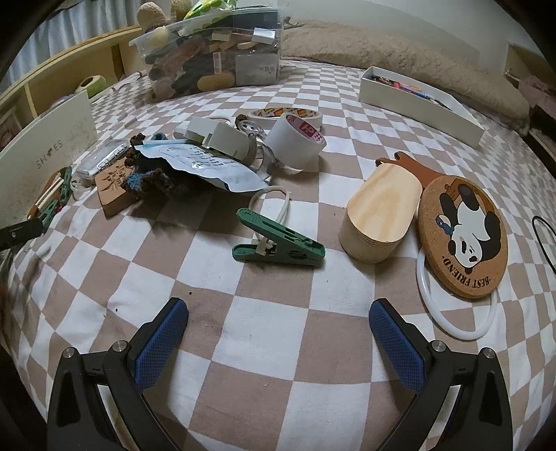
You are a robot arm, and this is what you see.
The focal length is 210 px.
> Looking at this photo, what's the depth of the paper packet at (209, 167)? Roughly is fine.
Maybe 5 inches.
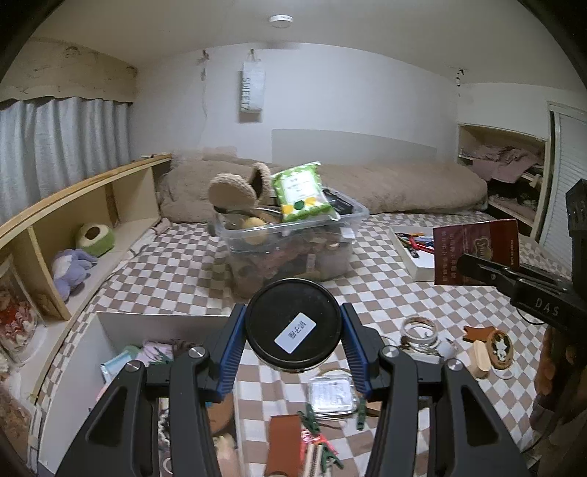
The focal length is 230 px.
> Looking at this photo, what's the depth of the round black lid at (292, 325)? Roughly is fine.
Maybe 4 inches.
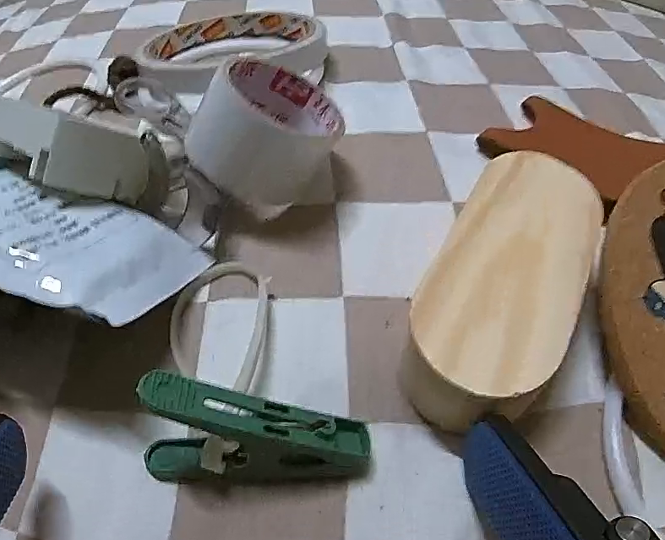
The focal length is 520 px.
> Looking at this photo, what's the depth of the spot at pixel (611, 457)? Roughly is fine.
Maybe 4 inches.
